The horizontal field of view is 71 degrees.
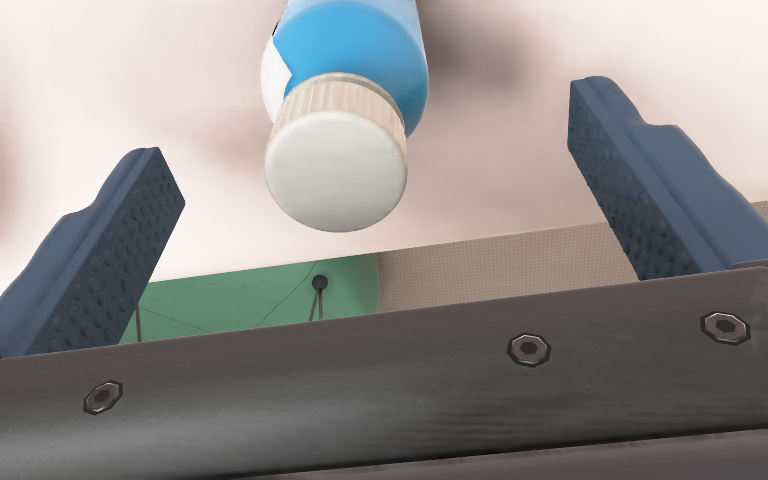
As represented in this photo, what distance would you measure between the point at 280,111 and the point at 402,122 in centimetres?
2.2

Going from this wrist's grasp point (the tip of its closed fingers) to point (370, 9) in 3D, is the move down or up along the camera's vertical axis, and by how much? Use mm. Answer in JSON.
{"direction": "up", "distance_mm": 19}

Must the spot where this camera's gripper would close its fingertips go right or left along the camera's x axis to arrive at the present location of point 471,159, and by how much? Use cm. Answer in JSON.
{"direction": "right", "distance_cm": 3.6}

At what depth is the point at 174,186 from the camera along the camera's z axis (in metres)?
0.156

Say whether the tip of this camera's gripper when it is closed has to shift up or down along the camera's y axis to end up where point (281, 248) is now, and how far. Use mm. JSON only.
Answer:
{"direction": "down", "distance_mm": 29}

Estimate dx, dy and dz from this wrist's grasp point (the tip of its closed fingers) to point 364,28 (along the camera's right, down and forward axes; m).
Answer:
(0.002, -0.014, -0.047)

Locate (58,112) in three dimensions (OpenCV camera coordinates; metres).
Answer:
(-0.104, -0.041, 0.173)

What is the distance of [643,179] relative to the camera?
10.2 cm

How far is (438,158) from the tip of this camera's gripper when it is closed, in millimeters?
42

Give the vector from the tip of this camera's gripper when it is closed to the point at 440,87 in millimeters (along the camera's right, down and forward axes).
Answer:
(23, -21, 18)

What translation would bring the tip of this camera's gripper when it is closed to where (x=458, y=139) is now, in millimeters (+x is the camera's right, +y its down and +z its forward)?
(30, -7, 30)

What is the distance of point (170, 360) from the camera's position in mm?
68

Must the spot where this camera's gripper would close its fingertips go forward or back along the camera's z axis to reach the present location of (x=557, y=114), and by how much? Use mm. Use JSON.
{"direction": "forward", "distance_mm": 24}

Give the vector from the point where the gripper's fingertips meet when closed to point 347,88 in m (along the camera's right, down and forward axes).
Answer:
(0.000, 0.001, -0.062)

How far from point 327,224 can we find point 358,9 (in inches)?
1.70

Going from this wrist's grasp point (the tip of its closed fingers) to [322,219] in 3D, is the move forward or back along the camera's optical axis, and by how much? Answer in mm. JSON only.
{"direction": "back", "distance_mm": 56}

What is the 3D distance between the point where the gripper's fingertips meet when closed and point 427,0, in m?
0.045

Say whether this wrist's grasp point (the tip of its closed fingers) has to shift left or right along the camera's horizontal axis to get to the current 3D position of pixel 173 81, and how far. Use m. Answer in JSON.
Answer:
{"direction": "left", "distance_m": 0.059}

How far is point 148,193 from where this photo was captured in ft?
0.457

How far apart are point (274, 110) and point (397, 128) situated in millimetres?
34
